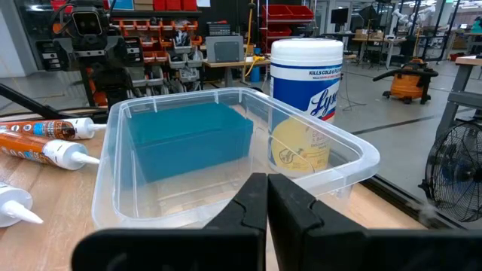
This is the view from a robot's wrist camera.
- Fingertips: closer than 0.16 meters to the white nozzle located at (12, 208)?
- no
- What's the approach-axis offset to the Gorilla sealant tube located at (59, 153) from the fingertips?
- approx. 0.283 meters
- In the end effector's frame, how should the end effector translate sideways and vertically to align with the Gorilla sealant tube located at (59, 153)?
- left: 0.327 meters; down: 0.116 meters
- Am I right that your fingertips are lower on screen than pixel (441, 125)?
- yes
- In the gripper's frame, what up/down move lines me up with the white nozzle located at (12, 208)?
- down: 0.132 meters
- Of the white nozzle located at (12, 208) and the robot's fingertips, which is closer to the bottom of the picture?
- the white nozzle located at (12, 208)
